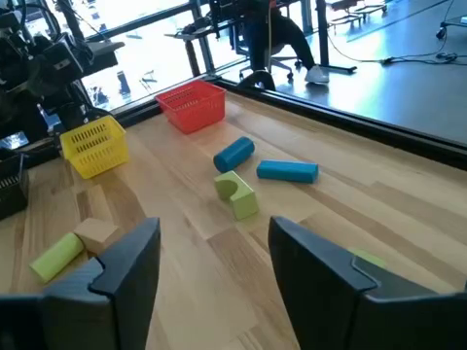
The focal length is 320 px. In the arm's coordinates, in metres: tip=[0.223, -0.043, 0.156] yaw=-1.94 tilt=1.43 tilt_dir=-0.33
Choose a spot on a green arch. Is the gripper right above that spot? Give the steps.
Green arch: pixel (234, 192)
Where the gripper would land: below the image
Gap right in the image ≈ 0.003 m
Gap up in the image ≈ 0.249 m
Image right, in the arm's axes = (cos(yaw), sin(yaw)) = (cos(-1.94), sin(-1.94)) = (-0.361, -0.933)
Image up, in the arm's axes = (-sin(yaw), cos(yaw)) = (0.933, -0.361)
Move = gap right × image right + gap up × image up = 0.003 × (-0.361, -0.933) + 0.249 × (0.933, -0.361) = (0.231, -0.093) m
New position = tip + move = (0.223, -0.043) + (0.231, -0.093) = (0.454, -0.136) m
Length of the move = √(0.231² + (-0.093)²) = 0.249 m
Lined up (within 0.02 m)? 0.249 ≥ 0.02, so no
